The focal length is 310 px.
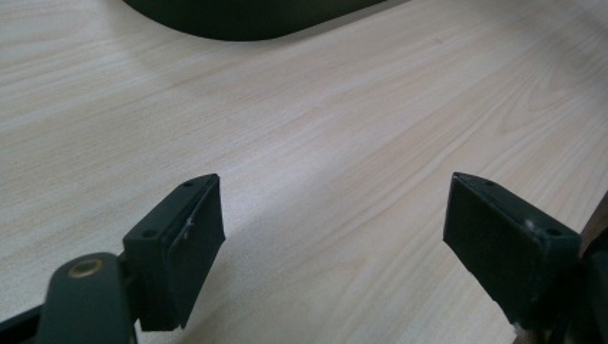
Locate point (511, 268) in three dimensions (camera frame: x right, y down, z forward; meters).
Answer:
(0.048, 0.022, 0.071)

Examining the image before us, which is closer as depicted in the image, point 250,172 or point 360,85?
point 250,172

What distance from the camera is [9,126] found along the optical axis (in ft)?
0.415

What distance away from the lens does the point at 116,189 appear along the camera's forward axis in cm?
12.7

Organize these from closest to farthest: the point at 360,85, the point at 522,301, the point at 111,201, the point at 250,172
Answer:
the point at 522,301 < the point at 111,201 < the point at 250,172 < the point at 360,85

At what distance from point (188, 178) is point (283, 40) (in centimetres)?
10.5

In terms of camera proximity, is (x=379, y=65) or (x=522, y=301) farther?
(x=379, y=65)

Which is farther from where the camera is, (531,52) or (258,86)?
(531,52)

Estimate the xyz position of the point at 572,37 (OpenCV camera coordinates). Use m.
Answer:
(0.253, -0.127, 0.292)

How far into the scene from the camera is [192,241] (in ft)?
0.251

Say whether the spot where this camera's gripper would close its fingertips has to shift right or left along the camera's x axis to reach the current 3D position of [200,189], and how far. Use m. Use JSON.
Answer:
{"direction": "left", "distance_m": 0.038}

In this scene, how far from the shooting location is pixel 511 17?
277 mm

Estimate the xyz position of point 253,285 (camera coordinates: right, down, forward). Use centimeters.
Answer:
(-2.0, 4.5, 12.4)

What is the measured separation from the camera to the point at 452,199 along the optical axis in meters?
0.093

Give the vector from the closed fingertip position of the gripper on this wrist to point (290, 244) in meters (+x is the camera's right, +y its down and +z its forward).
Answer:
(-0.016, 0.024, 0.022)

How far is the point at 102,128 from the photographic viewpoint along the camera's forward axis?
136mm

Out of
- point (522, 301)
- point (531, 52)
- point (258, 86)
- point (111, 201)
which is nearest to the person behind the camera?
point (522, 301)

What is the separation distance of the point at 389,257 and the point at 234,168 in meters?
0.083

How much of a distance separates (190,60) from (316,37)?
8.0 cm

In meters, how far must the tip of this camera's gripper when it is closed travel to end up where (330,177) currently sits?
0.042

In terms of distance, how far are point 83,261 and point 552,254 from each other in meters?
0.095

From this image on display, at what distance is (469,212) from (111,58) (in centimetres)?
17.0

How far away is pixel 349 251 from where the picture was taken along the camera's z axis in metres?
0.141

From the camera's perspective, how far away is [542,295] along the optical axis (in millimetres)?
65

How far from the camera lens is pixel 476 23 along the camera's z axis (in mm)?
257

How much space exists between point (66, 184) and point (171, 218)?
8.3 centimetres

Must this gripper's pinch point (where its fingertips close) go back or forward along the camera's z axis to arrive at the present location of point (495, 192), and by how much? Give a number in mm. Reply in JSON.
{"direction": "back", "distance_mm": 32}
